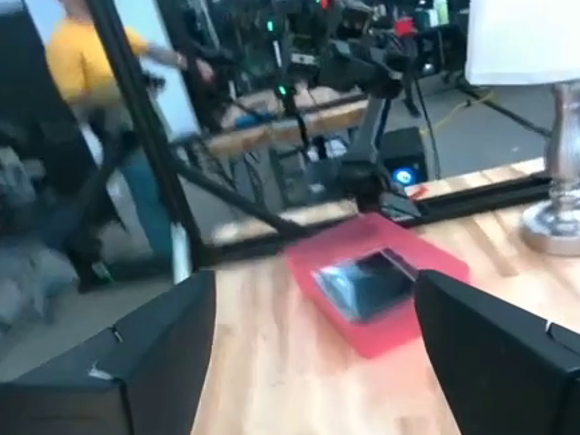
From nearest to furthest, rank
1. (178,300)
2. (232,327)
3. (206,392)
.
1. (178,300)
2. (206,392)
3. (232,327)

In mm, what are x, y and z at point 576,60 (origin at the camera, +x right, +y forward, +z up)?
(327, 497, 179)

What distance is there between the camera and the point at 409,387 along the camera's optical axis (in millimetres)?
513

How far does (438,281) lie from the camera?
0.318ft

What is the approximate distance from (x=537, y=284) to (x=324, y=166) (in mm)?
2210

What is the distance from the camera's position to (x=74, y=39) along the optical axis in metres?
1.96

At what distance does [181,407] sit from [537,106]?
13.698 feet

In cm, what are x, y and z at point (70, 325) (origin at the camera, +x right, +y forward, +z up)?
(-127.1, 248.7, -62.7)

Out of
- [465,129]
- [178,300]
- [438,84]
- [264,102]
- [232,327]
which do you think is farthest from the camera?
[438,84]

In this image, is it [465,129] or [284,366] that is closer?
[284,366]

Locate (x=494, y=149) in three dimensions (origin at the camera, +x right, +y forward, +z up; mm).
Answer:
(1449, 3090, 484)

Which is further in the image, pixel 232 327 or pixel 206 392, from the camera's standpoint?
pixel 232 327

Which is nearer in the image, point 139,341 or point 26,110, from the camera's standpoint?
point 139,341

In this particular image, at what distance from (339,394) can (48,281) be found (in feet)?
9.29

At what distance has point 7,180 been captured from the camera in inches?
117.59

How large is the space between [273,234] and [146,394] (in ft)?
2.76

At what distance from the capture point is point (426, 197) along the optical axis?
0.89 metres

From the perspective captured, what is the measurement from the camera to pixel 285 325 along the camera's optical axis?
26.49 inches

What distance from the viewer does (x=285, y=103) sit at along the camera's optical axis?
6.263 ft

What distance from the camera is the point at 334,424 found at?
49.3 cm

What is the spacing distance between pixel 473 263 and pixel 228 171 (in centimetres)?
141.1

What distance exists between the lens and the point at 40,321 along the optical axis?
262.4cm

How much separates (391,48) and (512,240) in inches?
14.75
